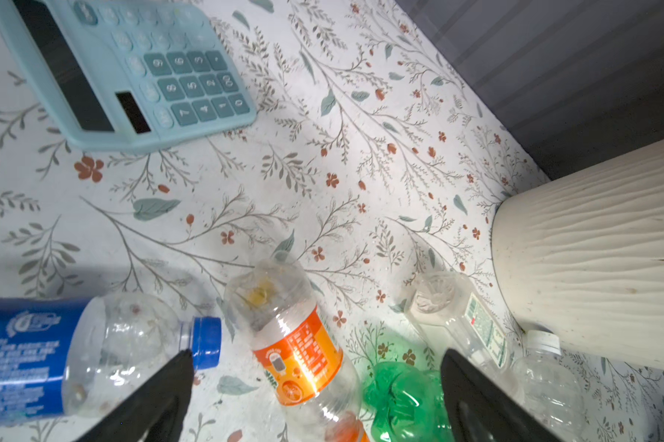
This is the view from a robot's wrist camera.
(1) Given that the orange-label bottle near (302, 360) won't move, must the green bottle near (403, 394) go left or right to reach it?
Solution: left
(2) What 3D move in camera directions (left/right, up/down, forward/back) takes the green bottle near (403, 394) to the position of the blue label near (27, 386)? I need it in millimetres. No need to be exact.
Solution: left by 199, up by 59, back by 87
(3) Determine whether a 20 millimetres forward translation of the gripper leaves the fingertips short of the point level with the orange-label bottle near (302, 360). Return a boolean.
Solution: true
